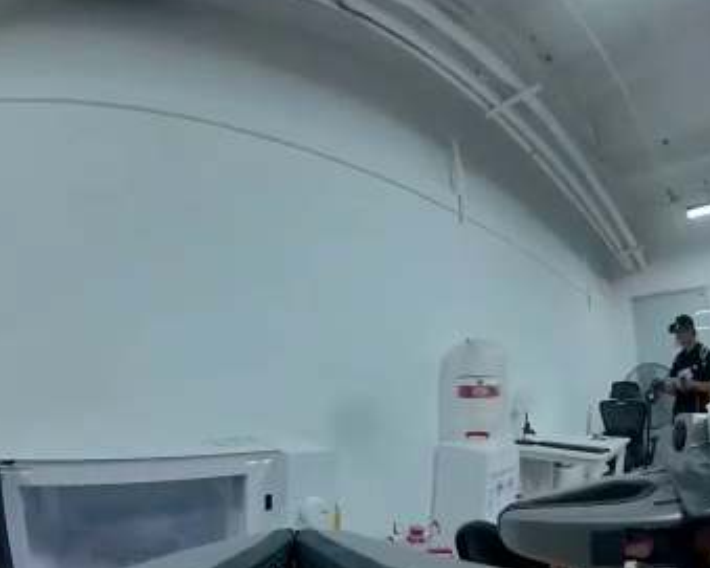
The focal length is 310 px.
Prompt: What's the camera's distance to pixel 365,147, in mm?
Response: It's 1661 millimetres away.

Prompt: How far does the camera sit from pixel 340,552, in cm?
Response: The depth is 7.1 centimetres.

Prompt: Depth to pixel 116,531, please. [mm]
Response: Somewhere near 335 millimetres.

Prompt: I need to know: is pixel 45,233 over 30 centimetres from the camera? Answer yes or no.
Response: yes

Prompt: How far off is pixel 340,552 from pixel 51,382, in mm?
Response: My estimate is 989 millimetres.

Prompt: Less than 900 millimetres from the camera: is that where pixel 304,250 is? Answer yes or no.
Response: no

